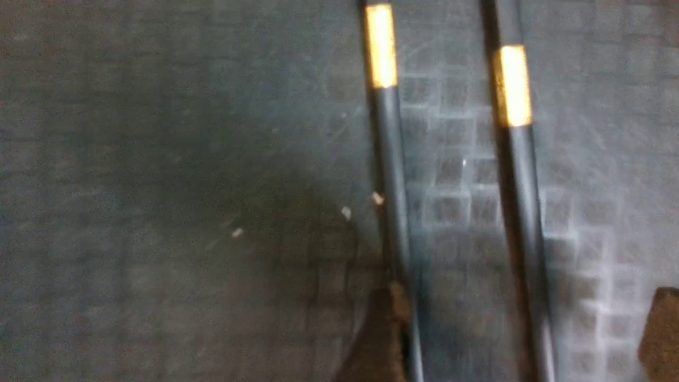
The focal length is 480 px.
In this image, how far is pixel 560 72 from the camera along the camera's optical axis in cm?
14.0

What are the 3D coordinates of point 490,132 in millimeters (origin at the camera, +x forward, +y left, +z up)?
(140, -41, 20)

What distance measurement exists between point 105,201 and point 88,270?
0.067ft

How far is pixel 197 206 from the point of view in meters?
0.139

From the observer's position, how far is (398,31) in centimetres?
13.8

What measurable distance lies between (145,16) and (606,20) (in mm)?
131

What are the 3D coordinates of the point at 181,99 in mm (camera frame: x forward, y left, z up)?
(137, 48, 29)

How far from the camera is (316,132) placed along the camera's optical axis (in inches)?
5.47

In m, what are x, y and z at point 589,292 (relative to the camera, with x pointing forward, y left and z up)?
(0.144, -0.071, -0.027)

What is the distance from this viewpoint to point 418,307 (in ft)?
0.469

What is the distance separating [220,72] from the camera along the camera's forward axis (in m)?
0.137

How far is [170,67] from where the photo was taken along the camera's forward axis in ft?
0.449

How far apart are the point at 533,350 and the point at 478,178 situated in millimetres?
54

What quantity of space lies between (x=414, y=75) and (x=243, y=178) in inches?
2.27

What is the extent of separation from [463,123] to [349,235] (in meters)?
0.046

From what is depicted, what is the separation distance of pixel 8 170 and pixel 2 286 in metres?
0.034

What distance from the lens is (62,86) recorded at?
0.447 ft

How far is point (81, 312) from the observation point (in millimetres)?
140
